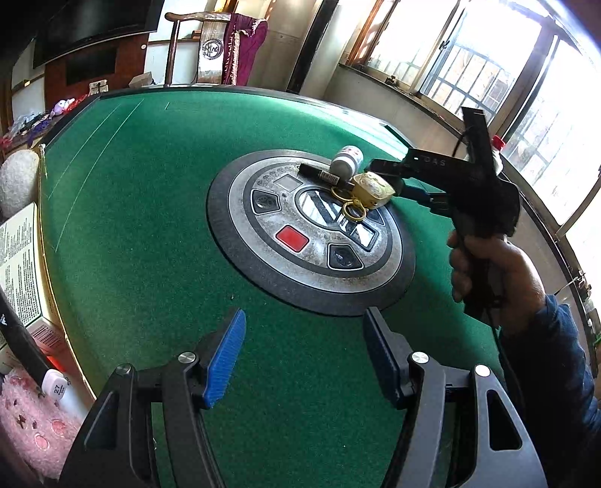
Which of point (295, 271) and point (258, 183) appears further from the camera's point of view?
point (258, 183)

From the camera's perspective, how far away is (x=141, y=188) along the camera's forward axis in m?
0.177

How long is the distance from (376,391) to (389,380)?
0.087 m

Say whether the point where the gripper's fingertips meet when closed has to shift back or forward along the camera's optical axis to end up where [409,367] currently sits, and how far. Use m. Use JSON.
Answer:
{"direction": "back", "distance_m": 0.059}

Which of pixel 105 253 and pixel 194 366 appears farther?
pixel 105 253

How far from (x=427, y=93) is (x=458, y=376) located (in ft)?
5.880

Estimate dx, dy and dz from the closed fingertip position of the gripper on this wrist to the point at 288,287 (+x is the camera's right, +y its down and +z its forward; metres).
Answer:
(-0.009, -0.010, 0.039)

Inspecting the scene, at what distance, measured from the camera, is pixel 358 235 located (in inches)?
9.09

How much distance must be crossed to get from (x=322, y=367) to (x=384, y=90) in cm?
175.3

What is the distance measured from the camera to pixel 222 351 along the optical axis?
0.267 feet

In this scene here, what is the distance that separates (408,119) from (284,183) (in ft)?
4.593

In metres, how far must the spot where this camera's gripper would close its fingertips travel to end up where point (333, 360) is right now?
0.047

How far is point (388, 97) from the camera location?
1235 millimetres

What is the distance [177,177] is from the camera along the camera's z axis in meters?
0.201

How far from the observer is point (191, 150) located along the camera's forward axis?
9.22 inches

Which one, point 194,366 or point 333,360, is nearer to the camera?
point 194,366

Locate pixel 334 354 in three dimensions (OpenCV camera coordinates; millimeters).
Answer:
(23, 70, 149)

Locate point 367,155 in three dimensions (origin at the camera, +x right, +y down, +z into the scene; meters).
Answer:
(0.124, -0.184, 0.387)

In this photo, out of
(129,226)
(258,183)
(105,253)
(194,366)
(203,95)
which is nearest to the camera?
(194,366)

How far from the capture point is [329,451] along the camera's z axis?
10.5 centimetres

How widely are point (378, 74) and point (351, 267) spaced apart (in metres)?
1.844

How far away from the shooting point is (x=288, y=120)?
0.374 m

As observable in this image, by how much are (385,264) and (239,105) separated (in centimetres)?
38.6

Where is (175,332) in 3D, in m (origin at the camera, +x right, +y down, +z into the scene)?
(-0.079, 0.049, 0.123)

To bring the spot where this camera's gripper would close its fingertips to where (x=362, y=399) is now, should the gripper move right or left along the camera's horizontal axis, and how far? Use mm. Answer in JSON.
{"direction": "right", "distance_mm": 43}

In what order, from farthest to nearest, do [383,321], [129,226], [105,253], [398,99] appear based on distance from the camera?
1. [398,99]
2. [129,226]
3. [105,253]
4. [383,321]

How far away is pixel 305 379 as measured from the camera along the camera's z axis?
5.20 inches
